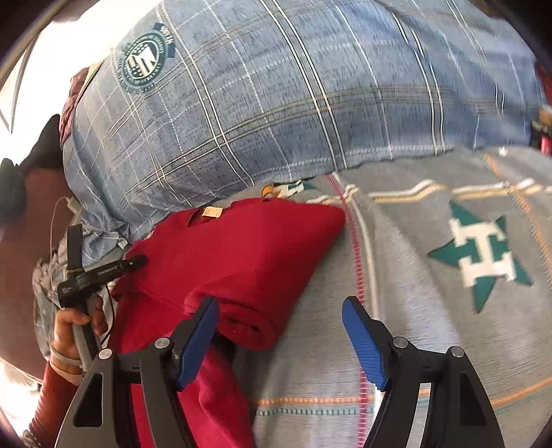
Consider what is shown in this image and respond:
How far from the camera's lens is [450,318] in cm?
11.0

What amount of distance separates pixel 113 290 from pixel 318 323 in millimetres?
394

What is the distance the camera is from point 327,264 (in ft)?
0.640

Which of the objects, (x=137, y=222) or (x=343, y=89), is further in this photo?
(x=137, y=222)

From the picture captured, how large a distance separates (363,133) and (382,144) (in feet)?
0.107

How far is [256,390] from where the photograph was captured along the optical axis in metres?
0.151

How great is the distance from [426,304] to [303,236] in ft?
0.398

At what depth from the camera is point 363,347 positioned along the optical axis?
7.6 cm

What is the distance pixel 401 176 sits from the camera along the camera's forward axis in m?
0.212

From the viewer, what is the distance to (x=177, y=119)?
11.68 inches

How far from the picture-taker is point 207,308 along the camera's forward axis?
0.096 metres

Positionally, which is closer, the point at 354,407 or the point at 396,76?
the point at 354,407

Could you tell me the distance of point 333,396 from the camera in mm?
127

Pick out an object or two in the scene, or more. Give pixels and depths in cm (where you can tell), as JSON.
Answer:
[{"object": "bedspread", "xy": [431, 345], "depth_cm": 10.9}, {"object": "green star", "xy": [480, 255]}, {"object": "big blue plaid pillow", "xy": [276, 103], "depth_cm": 25.1}, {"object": "red garment", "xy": [248, 248]}]

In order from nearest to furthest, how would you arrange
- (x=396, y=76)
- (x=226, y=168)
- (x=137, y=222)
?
(x=396, y=76) < (x=226, y=168) < (x=137, y=222)

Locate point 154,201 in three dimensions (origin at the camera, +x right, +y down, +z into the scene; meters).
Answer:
(-0.271, -0.081, 0.415)

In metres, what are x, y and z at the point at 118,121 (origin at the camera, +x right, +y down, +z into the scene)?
(-0.342, -0.253, 0.314)

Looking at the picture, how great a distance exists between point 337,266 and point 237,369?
0.436 feet
